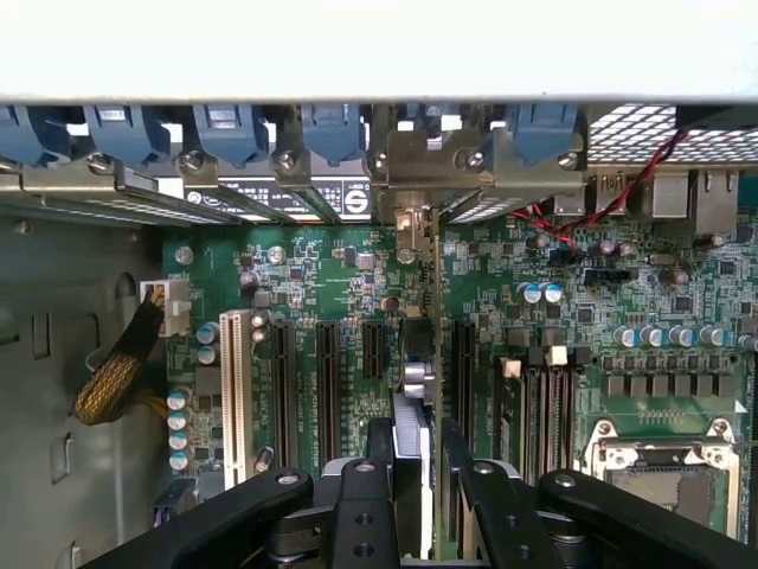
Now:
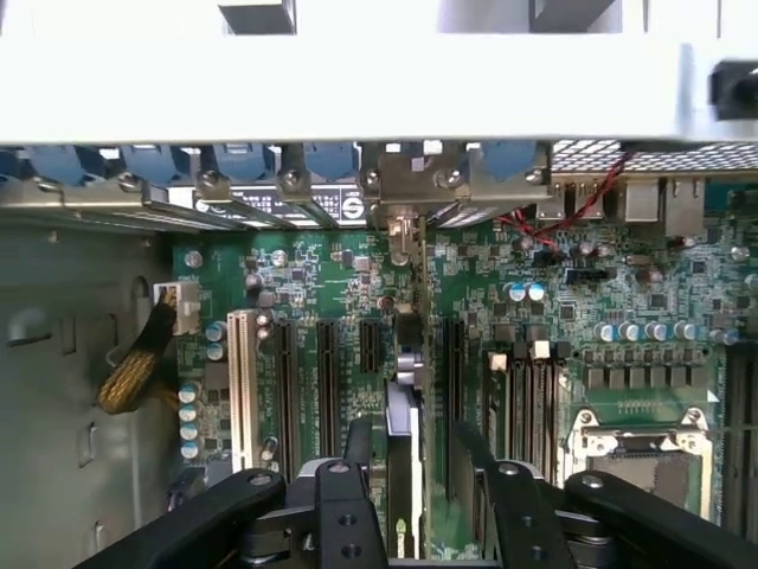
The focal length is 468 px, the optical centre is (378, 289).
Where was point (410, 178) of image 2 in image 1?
[424, 159]
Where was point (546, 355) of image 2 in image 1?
[563, 361]
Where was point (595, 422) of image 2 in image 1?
[614, 433]
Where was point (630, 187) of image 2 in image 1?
[658, 181]
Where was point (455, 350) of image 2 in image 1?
[465, 355]
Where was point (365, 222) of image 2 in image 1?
[369, 216]
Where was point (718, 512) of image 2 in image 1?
[744, 530]
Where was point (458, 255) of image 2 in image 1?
[469, 253]
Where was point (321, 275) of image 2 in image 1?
[321, 274]
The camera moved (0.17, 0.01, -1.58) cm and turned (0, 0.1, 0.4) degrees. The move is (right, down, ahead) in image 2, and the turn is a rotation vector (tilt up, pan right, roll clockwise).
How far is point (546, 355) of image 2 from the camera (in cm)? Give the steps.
In image 1: (563, 361)
Lens distortion: small
Without the rotation = (563, 361) rotated by (0, -0.1, -0.4) degrees = (563, 360)
Shift in x = 563 - 546 = 17 px
Pixels from centre = 563 - 378 = 185 px
Depth = (focal length * move right - pixels from centre * move ahead) / shift = (468 * 0.17 - 185 * (-1.58)) / 17 = (79.56 - (-292.3)) / 17 = 371.86 / 17 = 21.9 cm
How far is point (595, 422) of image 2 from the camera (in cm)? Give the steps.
In image 1: (614, 433)
Lens distortion: small
Without the rotation = (614, 433) rotated by (0, -0.1, -0.4) degrees = (614, 431)
Shift in x = 614 - 595 = 19 px
Pixels from centre = 614 - 378 = 236 px
Depth = (focal length * move right - pixels from centre * move ahead) / shift = (468 * 0.17 - 236 * (-1.58)) / 19 = (79.56 - (-372.88)) / 19 = 452.44 / 19 = 23.8 cm
